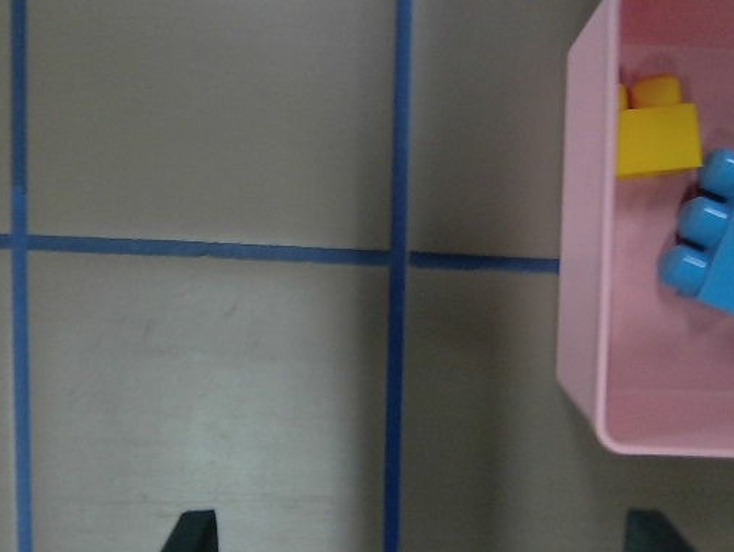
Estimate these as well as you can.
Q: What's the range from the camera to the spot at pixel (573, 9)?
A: 42.6 centimetres
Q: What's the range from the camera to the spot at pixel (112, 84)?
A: 43.3 centimetres
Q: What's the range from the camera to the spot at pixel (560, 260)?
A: 43.4 centimetres
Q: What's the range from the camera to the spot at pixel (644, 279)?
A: 43.6 centimetres
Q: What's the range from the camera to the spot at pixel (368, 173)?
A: 43.6 centimetres
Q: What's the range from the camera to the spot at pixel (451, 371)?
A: 44.5 centimetres
